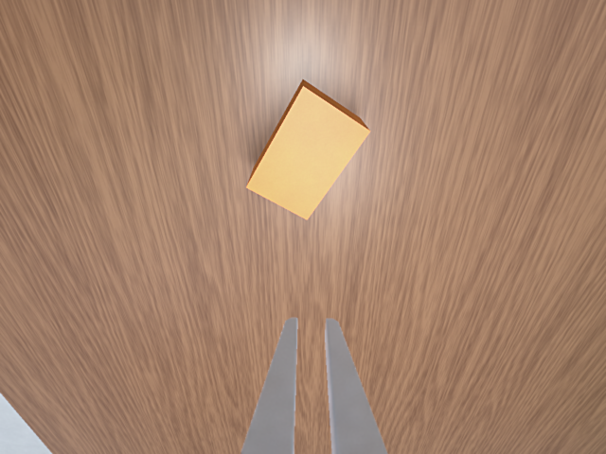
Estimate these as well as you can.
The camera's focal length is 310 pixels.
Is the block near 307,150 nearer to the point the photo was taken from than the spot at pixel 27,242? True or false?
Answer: True
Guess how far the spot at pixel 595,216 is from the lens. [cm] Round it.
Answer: 28 cm
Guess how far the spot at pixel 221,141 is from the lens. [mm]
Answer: 246 mm
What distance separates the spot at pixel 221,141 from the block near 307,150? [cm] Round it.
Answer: 8 cm
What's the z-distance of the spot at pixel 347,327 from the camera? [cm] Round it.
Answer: 36 cm
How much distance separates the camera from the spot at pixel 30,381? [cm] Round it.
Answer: 41 cm
